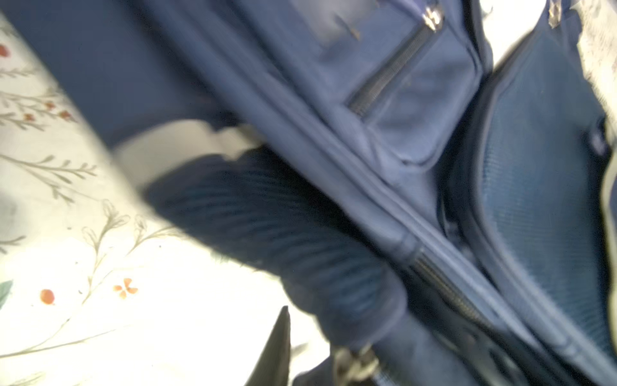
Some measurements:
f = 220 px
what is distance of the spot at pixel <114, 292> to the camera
12.4 cm.
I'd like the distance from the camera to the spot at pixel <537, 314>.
7.8 cm.
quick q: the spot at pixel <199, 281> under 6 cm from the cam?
No.
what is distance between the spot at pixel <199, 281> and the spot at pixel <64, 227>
7.4 cm.
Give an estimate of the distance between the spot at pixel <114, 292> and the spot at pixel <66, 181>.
6.2 cm.
